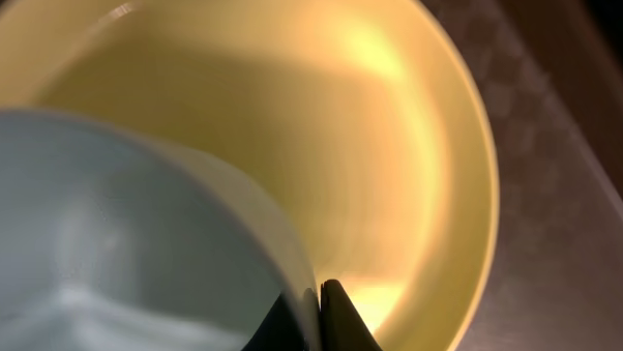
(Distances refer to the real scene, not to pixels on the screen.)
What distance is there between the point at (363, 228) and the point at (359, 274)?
Just about 18 millimetres.
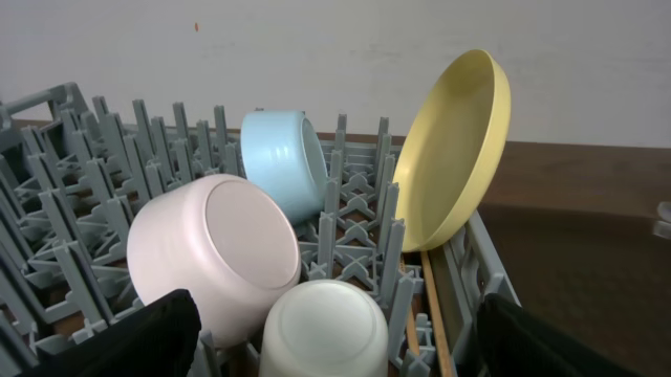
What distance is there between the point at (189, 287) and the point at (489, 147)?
Just about 198 millimetres.
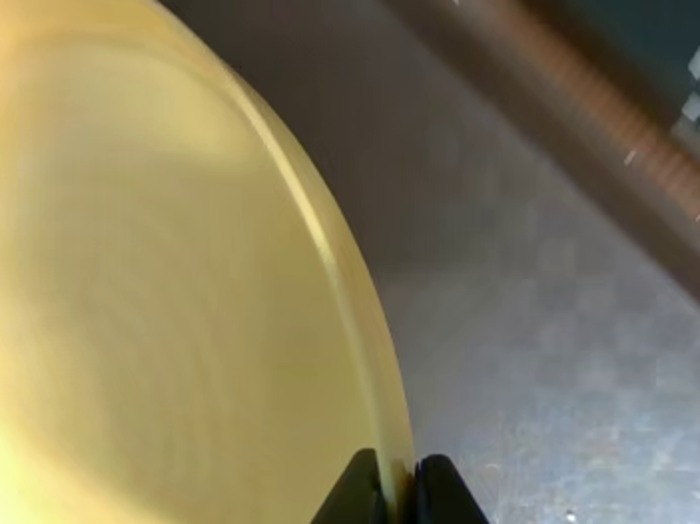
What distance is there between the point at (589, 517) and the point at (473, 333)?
Just about 71 millimetres.
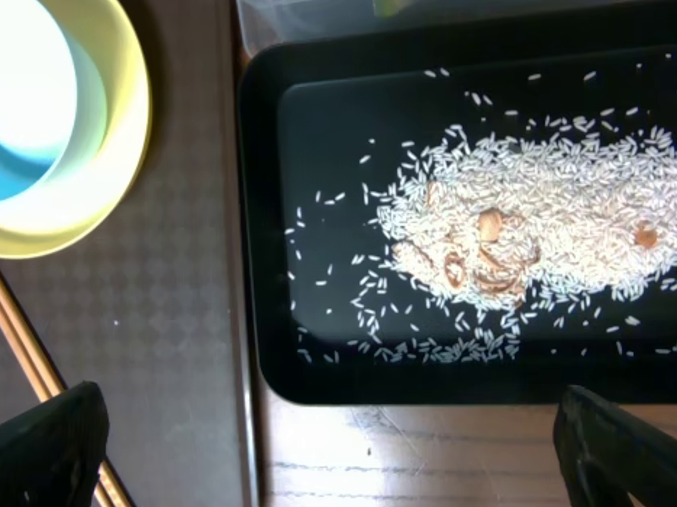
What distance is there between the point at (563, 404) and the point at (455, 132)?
Just about 198 millimetres.
